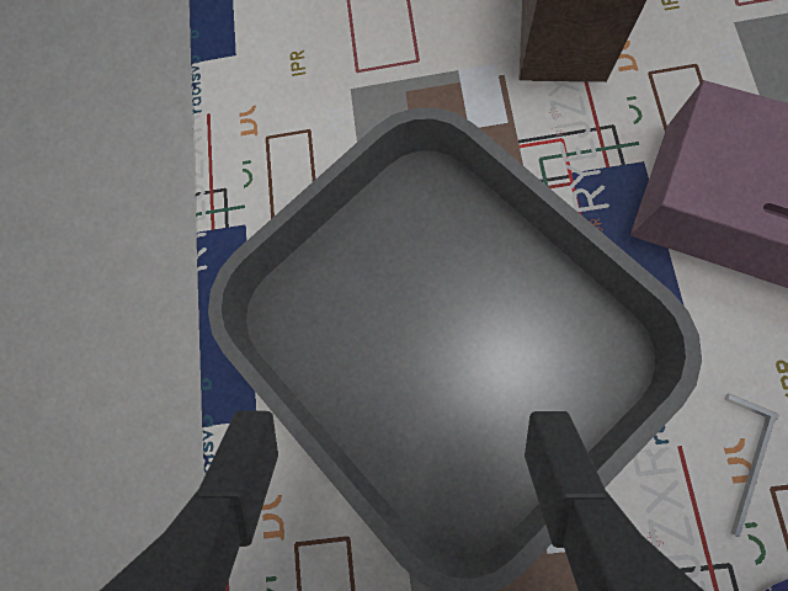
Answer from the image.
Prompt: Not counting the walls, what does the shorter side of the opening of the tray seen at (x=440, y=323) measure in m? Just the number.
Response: 0.149

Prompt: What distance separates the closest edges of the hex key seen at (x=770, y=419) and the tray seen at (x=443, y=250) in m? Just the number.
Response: 0.029

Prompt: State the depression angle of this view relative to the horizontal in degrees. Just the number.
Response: 75

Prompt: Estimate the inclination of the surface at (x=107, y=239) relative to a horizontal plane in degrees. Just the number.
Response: 0

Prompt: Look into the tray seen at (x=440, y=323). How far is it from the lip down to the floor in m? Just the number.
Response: 0.031

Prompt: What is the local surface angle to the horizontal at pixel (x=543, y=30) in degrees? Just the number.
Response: 90

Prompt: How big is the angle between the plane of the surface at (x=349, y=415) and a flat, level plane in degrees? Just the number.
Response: 0

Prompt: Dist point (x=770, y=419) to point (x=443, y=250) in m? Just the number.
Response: 0.171

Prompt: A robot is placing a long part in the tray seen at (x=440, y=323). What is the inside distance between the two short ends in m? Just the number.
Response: 0.174

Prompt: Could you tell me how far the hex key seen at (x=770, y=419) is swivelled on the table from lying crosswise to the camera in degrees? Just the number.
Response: 65

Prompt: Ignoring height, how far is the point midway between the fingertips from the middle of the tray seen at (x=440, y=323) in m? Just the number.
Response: 0.046

